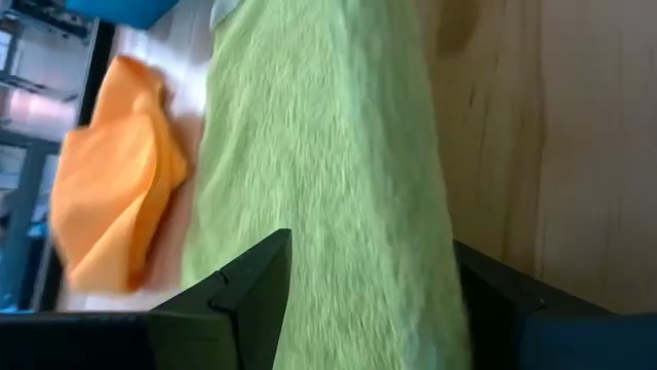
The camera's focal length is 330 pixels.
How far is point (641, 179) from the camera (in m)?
0.093
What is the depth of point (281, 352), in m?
0.167
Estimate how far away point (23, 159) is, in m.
2.438
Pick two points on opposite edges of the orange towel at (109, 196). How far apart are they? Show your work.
Physical span: about 20.5 cm
Opposite edges: (71, 287), (161, 73)
Span in the image = sqrt((161 - 71)^2 + (287 - 73)^2) = 232 px
